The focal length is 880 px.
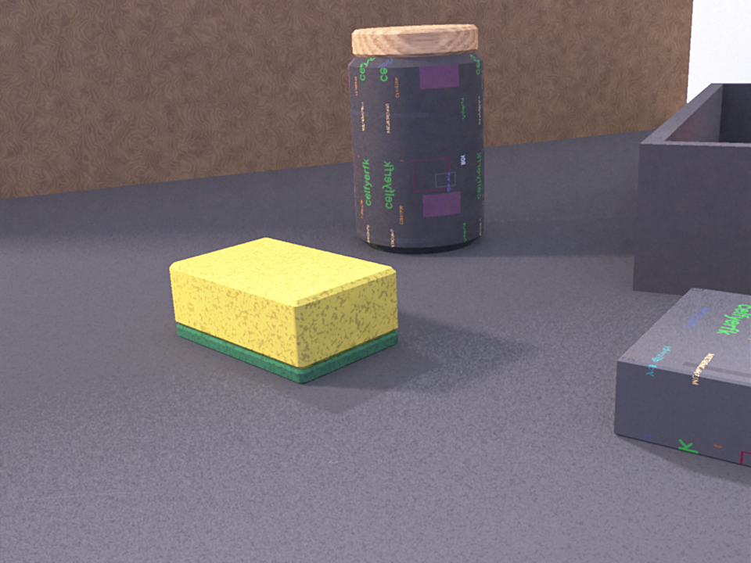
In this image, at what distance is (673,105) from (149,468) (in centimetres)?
82.0

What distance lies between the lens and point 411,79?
49.0cm

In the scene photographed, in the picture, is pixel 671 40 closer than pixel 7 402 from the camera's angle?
No

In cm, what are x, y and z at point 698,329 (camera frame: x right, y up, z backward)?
(11.6, -1.7, -31.5)

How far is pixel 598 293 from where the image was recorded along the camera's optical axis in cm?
44.5

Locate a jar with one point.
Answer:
[418,138]

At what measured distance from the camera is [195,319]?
39.6 cm

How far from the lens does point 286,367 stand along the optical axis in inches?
14.06

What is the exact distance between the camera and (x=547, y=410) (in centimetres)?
32.2

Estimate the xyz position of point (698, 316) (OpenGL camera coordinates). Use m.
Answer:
(0.121, -0.013, -0.328)

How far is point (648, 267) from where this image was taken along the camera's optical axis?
0.440 m

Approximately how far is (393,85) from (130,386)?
23.2cm

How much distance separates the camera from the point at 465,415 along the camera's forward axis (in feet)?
1.054

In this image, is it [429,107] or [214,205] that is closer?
[429,107]

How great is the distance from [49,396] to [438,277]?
8.46 inches

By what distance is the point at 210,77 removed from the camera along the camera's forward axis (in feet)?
2.553

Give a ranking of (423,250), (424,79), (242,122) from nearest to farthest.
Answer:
(424,79) < (423,250) < (242,122)

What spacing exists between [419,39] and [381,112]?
0.046 m
